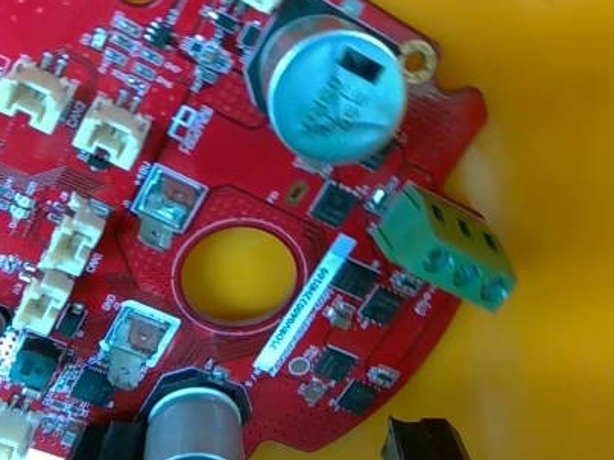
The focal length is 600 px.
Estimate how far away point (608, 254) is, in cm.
10.1
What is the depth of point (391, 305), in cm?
10.1
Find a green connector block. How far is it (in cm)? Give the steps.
Location: (426, 236)
Edge pixels: (387, 214), (513, 283)
Apparent span = sqrt((513 - 387)^2 + (283 - 214)^2) = 144 px
Actual span ≈ 2.1 cm
Distance = focal length * actual span / apparent span = 600 * 2.1 / 144 = 8.8 cm
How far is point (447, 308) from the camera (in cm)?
10.2
